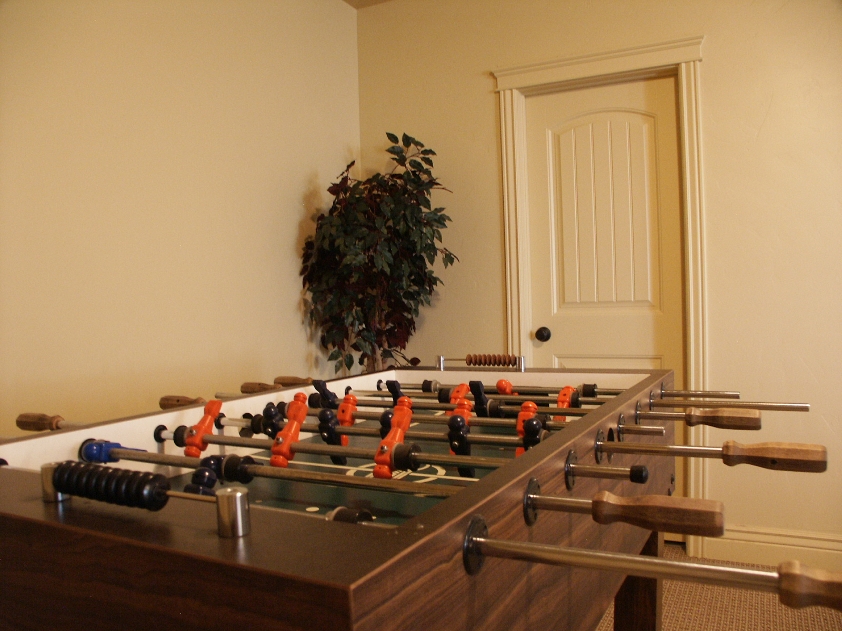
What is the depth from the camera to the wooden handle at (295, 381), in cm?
204.1
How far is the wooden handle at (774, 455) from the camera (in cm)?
90.6
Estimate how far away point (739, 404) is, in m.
1.345
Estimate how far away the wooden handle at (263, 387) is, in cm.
193.0
